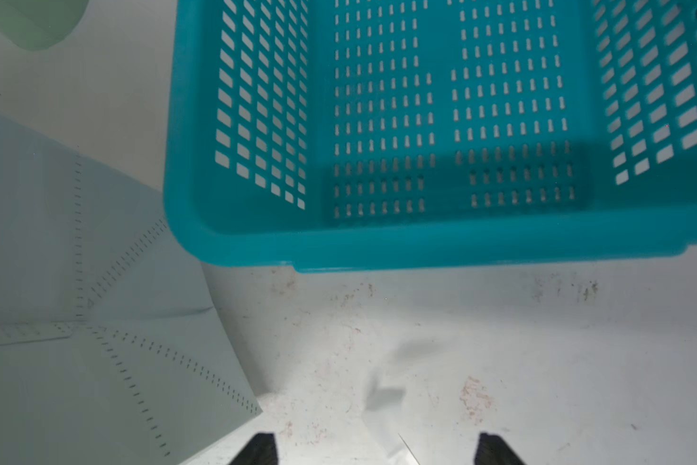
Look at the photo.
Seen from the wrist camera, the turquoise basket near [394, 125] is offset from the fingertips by 16 mm to the right.
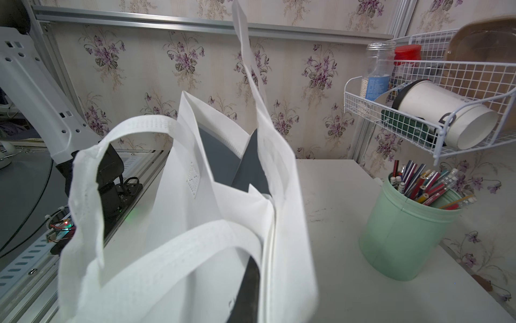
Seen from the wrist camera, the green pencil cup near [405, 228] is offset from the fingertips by 231 mm to the right.
